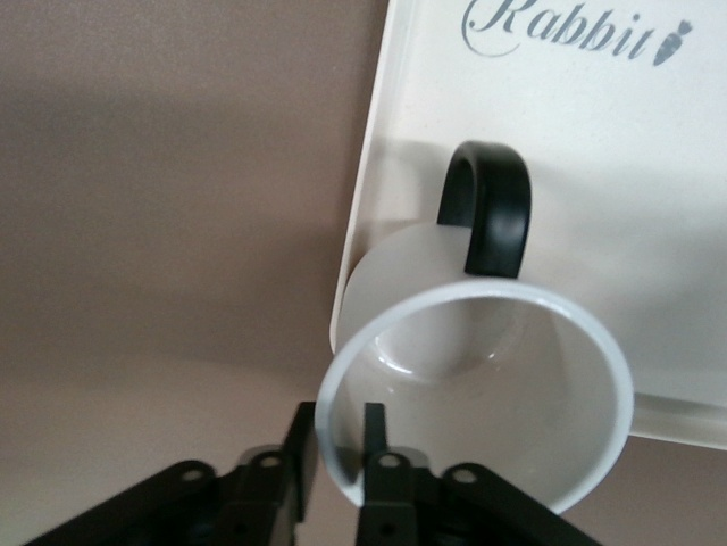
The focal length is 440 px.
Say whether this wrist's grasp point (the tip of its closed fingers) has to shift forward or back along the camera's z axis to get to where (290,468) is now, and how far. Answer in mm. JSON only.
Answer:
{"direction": "back", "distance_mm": 47}

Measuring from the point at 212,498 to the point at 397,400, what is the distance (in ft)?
0.36

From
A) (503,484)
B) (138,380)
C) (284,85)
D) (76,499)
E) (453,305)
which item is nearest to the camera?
(503,484)

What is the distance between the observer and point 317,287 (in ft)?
0.69

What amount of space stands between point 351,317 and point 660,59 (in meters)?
0.16

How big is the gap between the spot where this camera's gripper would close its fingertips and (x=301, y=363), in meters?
0.07

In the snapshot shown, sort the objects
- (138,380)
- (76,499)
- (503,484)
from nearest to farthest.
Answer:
1. (503,484)
2. (138,380)
3. (76,499)

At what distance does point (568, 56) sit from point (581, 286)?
101 mm

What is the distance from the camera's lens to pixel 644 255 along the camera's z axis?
8.01 inches

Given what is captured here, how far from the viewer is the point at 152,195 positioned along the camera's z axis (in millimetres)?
194

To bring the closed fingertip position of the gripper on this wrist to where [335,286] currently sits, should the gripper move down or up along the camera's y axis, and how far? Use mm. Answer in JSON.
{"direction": "up", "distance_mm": 58}

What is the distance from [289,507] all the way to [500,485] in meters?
0.05

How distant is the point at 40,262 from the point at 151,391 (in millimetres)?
83

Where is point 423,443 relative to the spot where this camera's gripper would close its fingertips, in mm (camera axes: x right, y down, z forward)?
(34, 7, 20)

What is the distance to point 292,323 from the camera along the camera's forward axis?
0.711 feet

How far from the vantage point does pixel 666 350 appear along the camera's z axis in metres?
0.22

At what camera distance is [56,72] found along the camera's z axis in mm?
176

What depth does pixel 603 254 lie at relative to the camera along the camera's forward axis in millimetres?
203

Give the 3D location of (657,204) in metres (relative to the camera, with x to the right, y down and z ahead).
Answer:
(0.129, -0.033, 0.194)

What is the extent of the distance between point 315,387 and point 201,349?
0.200 ft

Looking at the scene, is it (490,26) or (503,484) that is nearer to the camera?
(503,484)

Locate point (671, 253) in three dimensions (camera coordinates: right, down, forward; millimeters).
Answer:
(142, -12, 203)

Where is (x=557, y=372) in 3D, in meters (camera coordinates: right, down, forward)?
(0.073, 0.036, 0.169)

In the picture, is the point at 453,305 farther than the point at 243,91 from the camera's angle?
Yes

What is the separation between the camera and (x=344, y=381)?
6.23 inches

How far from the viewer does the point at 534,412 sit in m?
0.17

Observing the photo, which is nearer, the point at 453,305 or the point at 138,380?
the point at 453,305
